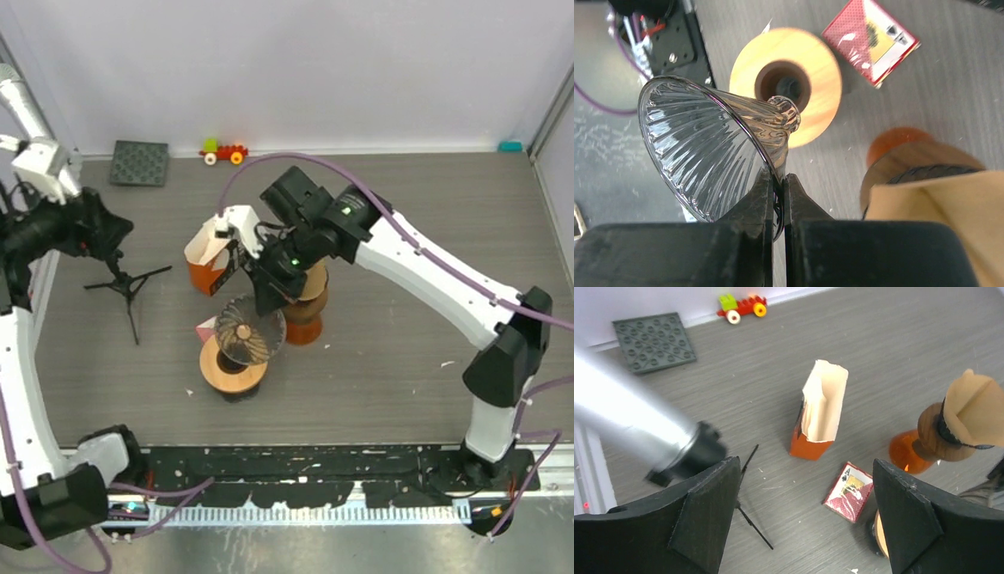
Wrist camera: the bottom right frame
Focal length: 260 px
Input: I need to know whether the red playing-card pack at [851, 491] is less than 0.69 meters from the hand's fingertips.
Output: yes
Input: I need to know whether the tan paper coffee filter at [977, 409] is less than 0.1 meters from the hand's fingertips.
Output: no
